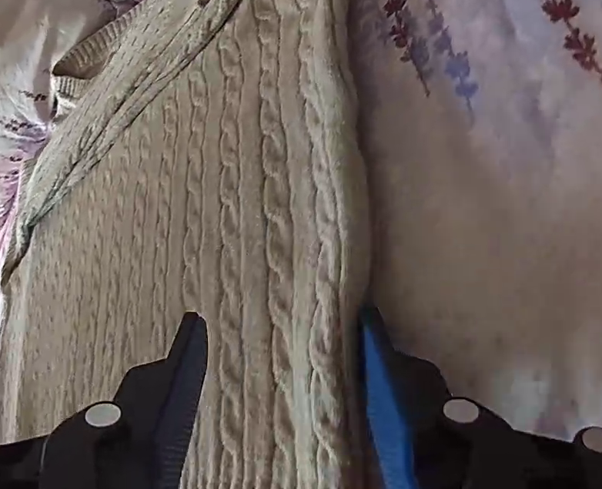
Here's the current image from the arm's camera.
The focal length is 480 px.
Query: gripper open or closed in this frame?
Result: open
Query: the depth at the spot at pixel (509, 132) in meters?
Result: roughly 0.114 m
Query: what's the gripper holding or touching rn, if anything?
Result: maybe touching the beige cable-knit garment
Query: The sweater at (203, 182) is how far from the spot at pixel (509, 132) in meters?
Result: roughly 0.132 m
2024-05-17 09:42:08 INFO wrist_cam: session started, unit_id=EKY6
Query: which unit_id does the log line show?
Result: The unit_id in the log line is EKY6.
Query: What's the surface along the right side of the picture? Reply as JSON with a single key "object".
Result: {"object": "floral-print fabric, likely a bedsheet"}
